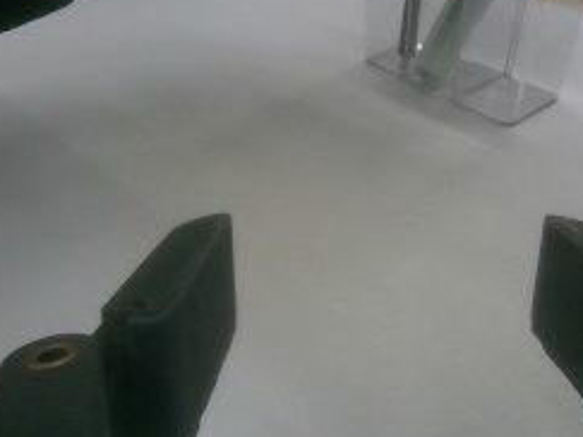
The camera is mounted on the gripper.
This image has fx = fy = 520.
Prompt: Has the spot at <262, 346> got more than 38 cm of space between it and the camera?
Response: Nope.

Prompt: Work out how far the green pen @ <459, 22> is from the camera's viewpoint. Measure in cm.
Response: Its depth is about 29.1 cm.

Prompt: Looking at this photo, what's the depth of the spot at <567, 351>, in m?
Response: Approximately 0.087 m.

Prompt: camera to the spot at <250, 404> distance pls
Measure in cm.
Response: It's about 17.9 cm away.

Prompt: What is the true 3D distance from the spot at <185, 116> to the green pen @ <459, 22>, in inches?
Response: ~6.8 in

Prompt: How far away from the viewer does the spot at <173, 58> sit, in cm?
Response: I'd estimate 38.8 cm.

